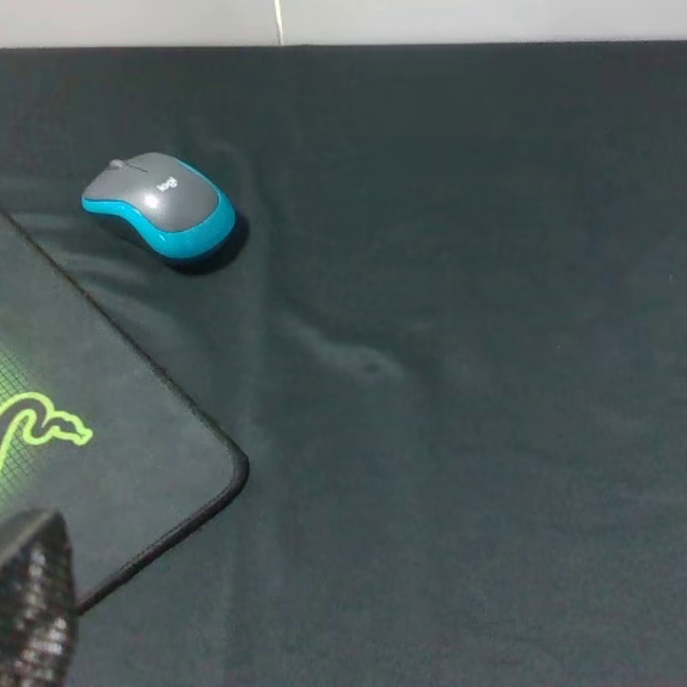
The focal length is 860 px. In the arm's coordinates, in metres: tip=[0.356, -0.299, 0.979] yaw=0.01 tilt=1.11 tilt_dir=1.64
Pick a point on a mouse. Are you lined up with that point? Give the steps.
Mouse: at (161, 208)
Where the gripper would land if lowered vertically: below the image
Gap right in the image ≈ -0.136 m
Gap up in the image ≈ 0.305 m
Image right, in the arm's axes = (cos(yaw), sin(yaw)) = (cos(0.01), sin(0.01)) = (1.000, 0.010)
Image up, in the arm's axes = (-sin(yaw), cos(yaw)) = (-0.010, 1.000)
Move = gap right · image right + gap up · image up = -0.136 · (1.000, 0.010) + 0.305 · (-0.010, 1.000) = (-0.139, 0.304) m
Goal = tip + move = (0.356, -0.299) + (-0.139, 0.304) = (0.217, 0.005) m
Distance to move = √((-0.139)² + 0.304²) = 0.334 m
Lined up (within 0.02 m)? 0.334 ≥ 0.02, so no
